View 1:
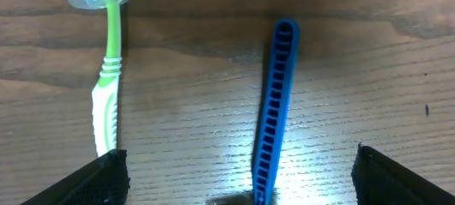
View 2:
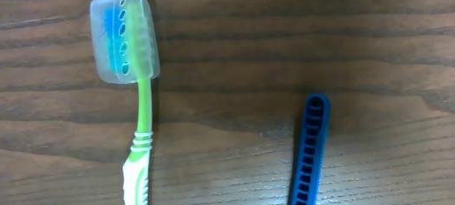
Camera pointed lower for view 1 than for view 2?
Yes
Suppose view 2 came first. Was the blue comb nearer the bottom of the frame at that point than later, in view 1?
Yes
